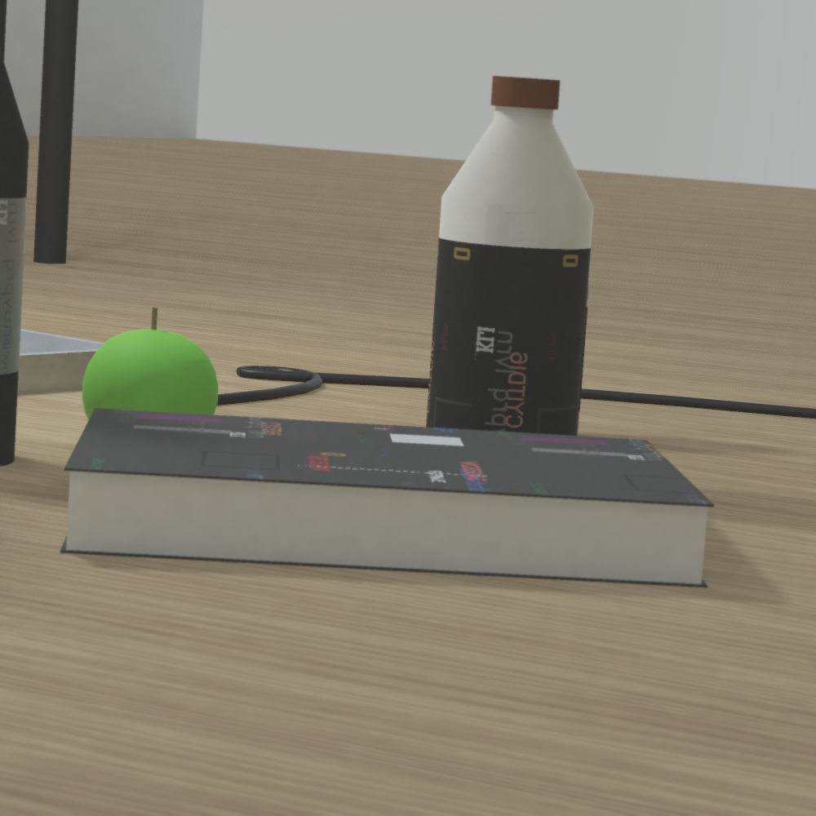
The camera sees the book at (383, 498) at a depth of 88.2cm.
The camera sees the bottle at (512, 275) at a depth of 106.2cm.
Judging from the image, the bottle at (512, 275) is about 15.4cm long.
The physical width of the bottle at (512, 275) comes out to 6.6cm.
